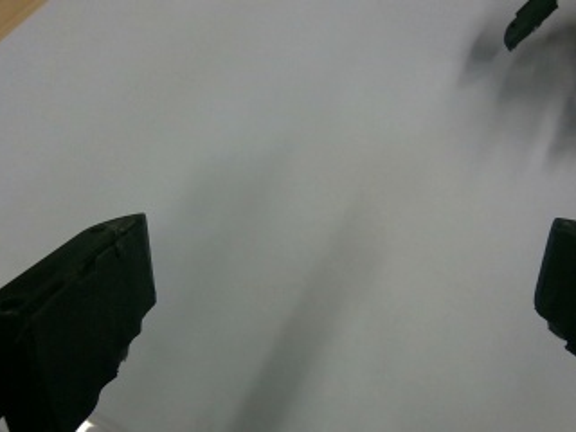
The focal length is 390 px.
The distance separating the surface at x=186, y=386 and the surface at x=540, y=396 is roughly 200 millimeters.
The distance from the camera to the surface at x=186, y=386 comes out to 218 millimeters.
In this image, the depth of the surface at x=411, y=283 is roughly 239 millimeters.
